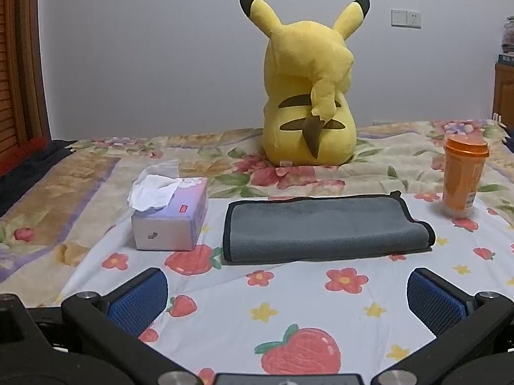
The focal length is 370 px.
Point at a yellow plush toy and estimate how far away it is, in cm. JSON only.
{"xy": [312, 89], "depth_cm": 80.3}
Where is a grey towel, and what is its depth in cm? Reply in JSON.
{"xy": [327, 231], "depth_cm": 52.0}
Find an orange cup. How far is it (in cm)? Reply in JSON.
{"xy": [463, 174], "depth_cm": 55.7}
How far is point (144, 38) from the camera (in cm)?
161.0
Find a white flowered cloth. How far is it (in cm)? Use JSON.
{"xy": [312, 300], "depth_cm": 40.4}
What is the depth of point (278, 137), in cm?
84.9
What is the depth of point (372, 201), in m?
0.630
